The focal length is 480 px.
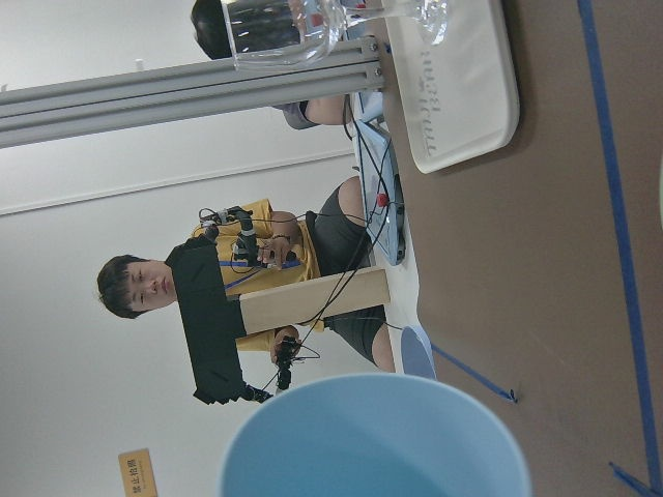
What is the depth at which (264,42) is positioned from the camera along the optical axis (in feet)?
1.393

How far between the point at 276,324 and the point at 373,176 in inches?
18.27

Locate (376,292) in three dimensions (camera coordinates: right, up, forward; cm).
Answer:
(11.9, -11.0, 128.3)

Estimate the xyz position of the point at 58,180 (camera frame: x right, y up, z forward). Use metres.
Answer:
(-1.349, 0.348, 2.372)

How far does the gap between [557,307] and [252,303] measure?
37.81 inches

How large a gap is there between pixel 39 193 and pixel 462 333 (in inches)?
95.55

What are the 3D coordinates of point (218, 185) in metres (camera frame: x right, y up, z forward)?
(-0.584, 0.336, 2.470)

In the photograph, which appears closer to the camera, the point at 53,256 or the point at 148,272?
the point at 148,272

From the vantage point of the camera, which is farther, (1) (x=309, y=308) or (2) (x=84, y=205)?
(2) (x=84, y=205)

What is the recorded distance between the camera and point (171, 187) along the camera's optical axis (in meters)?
2.437

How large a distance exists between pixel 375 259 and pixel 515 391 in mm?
907

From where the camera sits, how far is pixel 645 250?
27.3cm

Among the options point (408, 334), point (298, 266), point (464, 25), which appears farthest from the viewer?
point (298, 266)

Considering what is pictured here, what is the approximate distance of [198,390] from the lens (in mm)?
1223

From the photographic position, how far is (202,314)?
1216 mm

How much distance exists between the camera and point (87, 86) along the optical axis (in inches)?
23.14

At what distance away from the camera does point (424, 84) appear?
520 mm

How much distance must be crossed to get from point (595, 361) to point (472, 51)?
0.265m

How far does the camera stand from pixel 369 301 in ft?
4.213

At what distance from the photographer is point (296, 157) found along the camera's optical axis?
2519 millimetres

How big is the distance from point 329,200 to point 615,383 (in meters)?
1.240

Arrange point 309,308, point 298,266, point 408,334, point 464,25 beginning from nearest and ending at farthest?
point 464,25 → point 408,334 → point 309,308 → point 298,266

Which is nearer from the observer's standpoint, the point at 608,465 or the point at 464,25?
the point at 608,465
